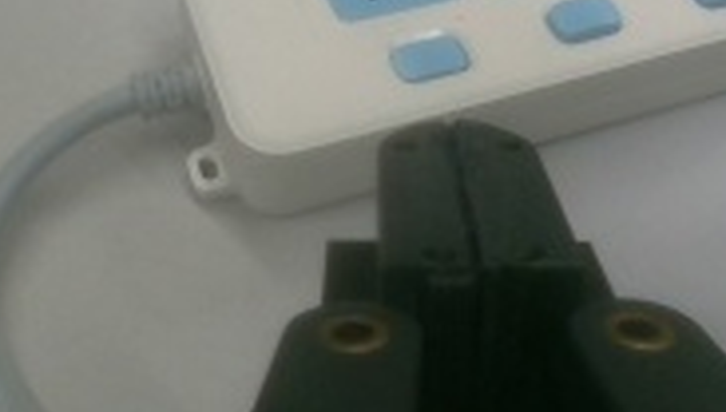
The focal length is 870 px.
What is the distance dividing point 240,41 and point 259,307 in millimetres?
62

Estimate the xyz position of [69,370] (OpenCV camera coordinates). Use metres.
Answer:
(-0.064, 0.035, 0.191)

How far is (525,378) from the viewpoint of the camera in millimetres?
83

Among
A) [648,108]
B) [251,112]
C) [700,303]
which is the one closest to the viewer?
[251,112]

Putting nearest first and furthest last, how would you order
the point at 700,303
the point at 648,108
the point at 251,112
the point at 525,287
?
1. the point at 525,287
2. the point at 251,112
3. the point at 700,303
4. the point at 648,108

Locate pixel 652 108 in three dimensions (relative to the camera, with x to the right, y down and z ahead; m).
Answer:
(0.079, -0.027, 0.234)

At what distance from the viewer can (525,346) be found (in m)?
0.083

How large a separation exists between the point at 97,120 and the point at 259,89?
0.136 feet

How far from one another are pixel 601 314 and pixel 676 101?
0.177 m

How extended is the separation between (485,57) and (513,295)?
13.1 cm

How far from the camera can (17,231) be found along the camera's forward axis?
206 millimetres

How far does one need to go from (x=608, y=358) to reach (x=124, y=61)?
191mm

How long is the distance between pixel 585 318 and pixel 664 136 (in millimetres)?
176

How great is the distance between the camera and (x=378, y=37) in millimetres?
205

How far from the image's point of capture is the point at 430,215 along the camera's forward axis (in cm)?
9.3

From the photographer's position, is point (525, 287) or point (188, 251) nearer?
point (525, 287)

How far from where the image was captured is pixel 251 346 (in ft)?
0.648

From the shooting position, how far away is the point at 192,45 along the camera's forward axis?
21.2 centimetres

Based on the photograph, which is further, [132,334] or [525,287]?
[132,334]

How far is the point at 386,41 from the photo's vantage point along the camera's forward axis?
8.07 inches

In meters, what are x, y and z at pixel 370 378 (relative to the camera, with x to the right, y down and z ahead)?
(0.001, 0.013, 0.069)

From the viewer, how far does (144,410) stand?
189mm
